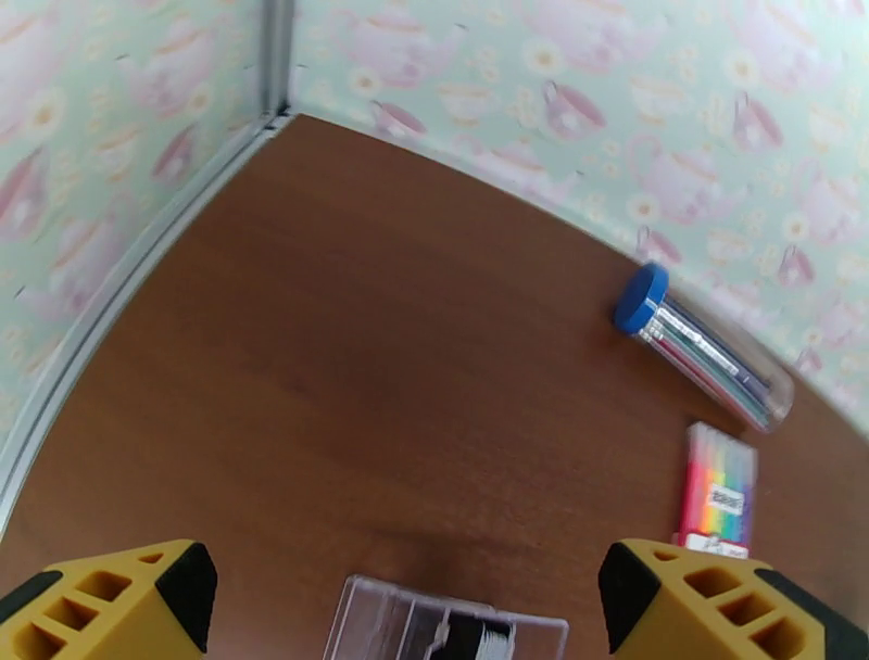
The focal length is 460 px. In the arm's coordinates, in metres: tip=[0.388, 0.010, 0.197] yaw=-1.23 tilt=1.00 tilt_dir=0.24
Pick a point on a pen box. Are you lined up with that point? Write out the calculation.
Pen box: at (695, 354)
Spot straight below the gripper: (368, 571)
Error right in the picture ≈ 0.266 m
Error up in the picture ≈ 0.153 m
Picture right, in the arm's axes = (cos(yaw), sin(yaw)) = (cos(-1.23), sin(-1.23)) = (0.334, -0.942)
Picture up, in the arm's axes = (-sin(yaw), cos(yaw)) = (0.942, 0.334)
Move = error right · picture right + error up · picture up = 0.266 · (0.334, -0.942) + 0.153 · (0.942, 0.334) = (0.233, -0.199) m
Target = tip + move = (0.388, 0.010) + (0.233, -0.199) = (0.621, -0.189) m
Length of the move = √(0.233² + (-0.199)²) = 0.306 m
Lined up (within 0.02 m)? 0.306 ≥ 0.02, so no
